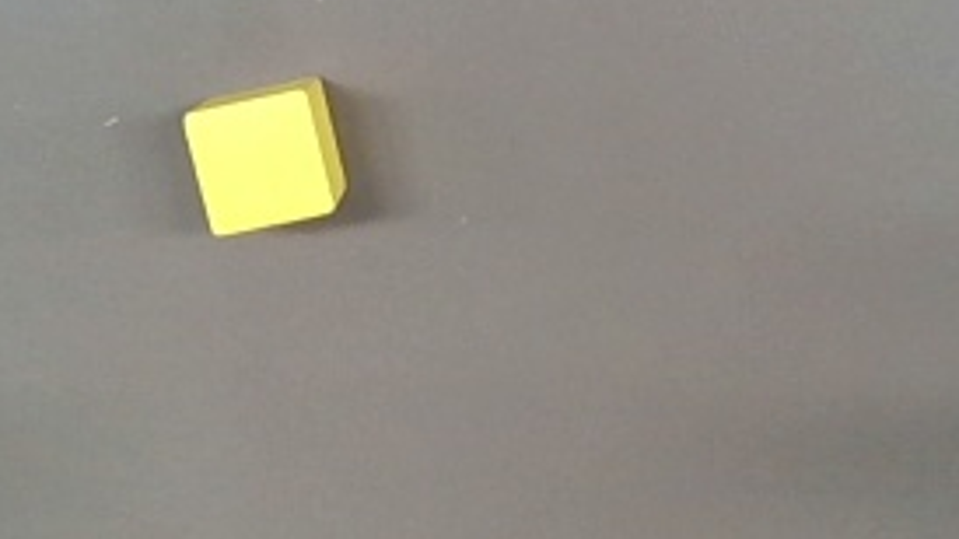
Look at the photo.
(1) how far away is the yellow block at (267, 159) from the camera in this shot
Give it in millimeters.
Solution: Approximately 526mm
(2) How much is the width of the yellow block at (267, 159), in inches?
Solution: Approximately 2.1in
